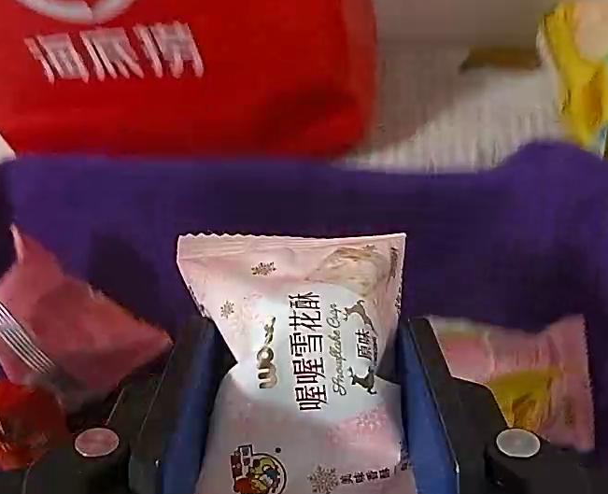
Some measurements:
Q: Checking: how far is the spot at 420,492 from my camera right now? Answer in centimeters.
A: Approximately 8.7 centimeters.
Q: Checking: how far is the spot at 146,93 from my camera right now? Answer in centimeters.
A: Approximately 26.7 centimeters.
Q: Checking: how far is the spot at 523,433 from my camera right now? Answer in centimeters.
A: Approximately 8.0 centimeters.
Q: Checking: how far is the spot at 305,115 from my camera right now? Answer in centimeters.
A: Approximately 26.9 centimeters.
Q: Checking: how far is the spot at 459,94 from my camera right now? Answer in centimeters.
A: Approximately 32.0 centimeters.
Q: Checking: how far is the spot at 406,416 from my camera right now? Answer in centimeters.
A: Approximately 10.2 centimeters.
